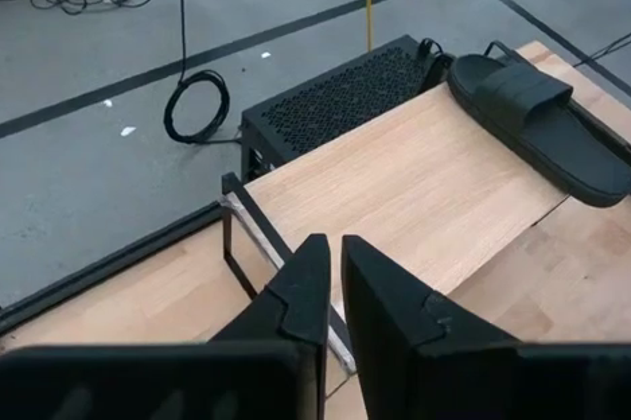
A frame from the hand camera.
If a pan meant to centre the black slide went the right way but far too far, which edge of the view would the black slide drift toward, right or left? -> left
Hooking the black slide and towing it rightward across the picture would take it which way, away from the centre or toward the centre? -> away from the centre
